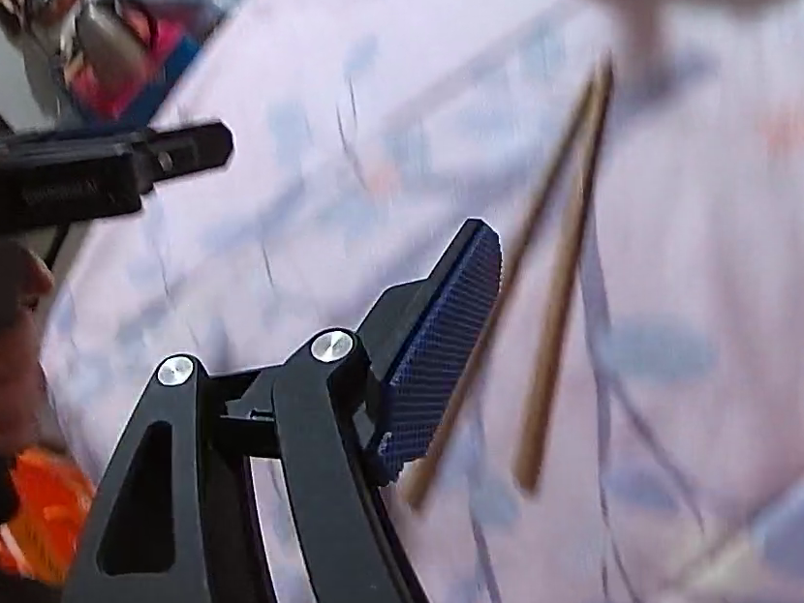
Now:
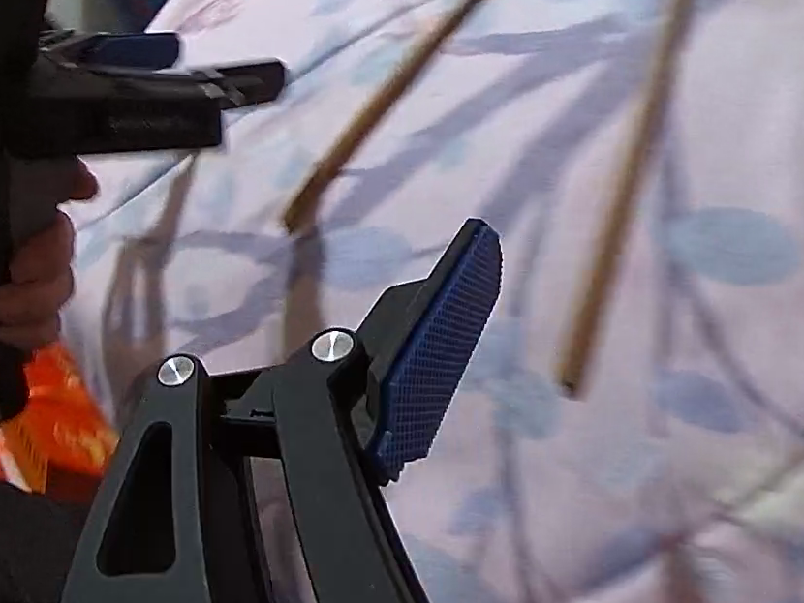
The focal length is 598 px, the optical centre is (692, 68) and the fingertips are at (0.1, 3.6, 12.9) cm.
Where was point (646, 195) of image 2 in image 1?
[577, 311]
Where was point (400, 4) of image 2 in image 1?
[348, 145]
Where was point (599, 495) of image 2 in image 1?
[562, 575]
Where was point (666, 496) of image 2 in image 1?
[620, 572]
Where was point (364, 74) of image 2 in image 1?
[323, 214]
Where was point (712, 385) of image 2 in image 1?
[649, 476]
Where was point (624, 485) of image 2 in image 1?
[582, 565]
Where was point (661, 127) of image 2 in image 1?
[585, 248]
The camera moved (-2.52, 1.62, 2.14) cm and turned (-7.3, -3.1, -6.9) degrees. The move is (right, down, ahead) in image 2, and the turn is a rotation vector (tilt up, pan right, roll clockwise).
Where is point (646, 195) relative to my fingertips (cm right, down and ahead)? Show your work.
Same point in image 1: (577, 311)
Lens distortion: too large to triangulate
Depth ≈ 19.9 cm
Right of the camera = (x - centre x) × depth / focal length = (646 - 692) × 19.9 / 598 = -1.5 cm
Down from the camera = (y - centre y) × depth / focal length = (195 - 68) × 19.9 / 598 = 4.2 cm
Offset = (right, down, depth) - fingertips = (-1.5, 4.2, 19.9) - (0.1, 3.6, 12.9) = (-1.6, 0.6, 7.0) cm
Between the fingers? no
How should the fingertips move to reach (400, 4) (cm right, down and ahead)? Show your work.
Same point in image 1: (348, 145)
Lens distortion: too large to triangulate
Depth ≈ 27.2 cm
Right of the camera ≈ -14.6 cm
Down from the camera ≈ -3.2 cm
Offset = (right, down, depth) - fingertips = (-14.6, -3.2, 27.2) - (0.1, 3.6, 12.9) = (-14.7, -6.8, 14.3) cm
Between the fingers? no
